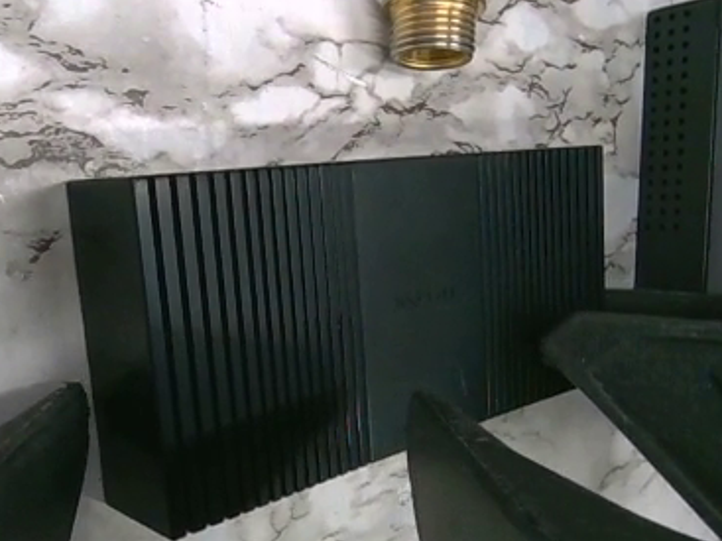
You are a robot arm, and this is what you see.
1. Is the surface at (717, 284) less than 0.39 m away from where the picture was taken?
yes
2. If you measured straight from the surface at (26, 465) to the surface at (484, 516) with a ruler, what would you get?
about 66 mm
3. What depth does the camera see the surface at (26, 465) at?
about 109 mm
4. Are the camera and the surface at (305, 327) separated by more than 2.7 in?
yes
